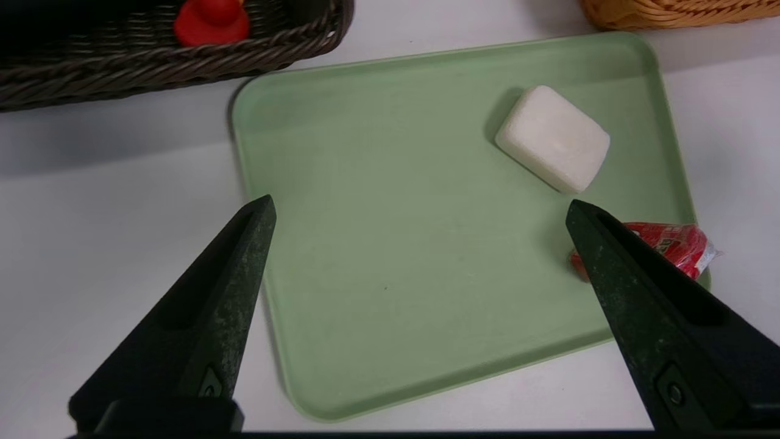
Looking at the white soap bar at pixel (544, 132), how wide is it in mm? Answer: Approx. 88 millimetres
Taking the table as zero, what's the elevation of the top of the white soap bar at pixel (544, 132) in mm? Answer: Approx. 29 millimetres
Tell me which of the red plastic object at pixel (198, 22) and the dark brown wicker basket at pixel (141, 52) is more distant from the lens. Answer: The red plastic object
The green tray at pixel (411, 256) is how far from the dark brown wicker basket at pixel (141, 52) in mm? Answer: Approx. 222 millimetres
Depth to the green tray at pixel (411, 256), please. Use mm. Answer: Approx. 320 millimetres
